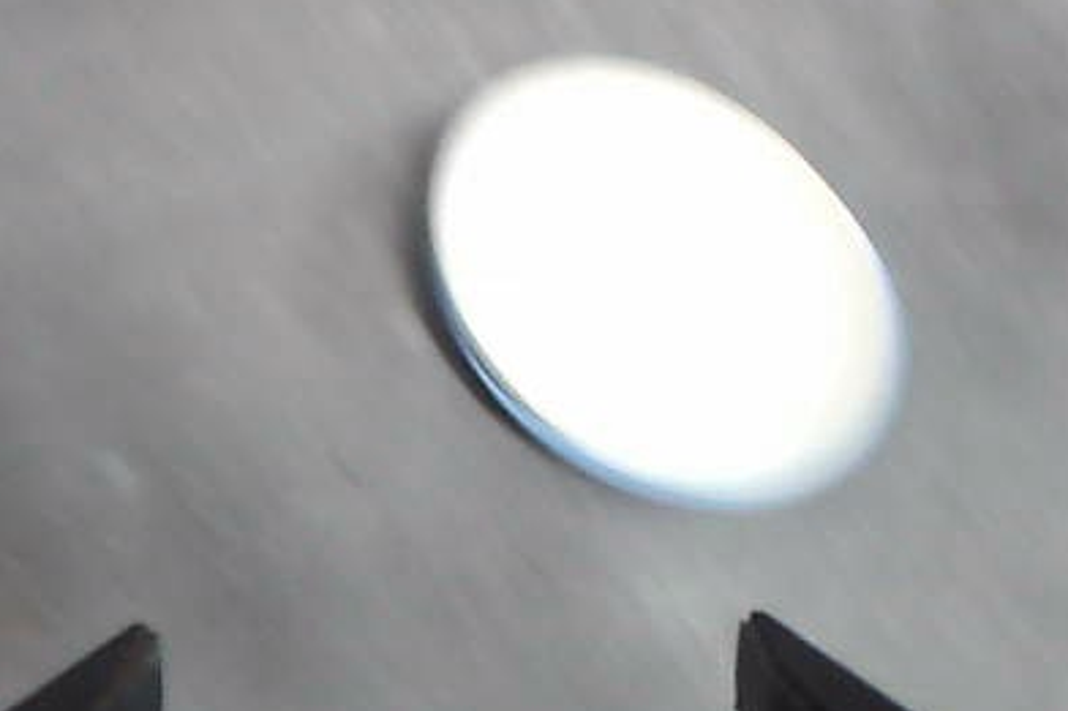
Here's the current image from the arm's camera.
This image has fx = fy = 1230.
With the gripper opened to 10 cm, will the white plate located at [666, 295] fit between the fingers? nope
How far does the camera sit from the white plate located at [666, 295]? 53.0 cm
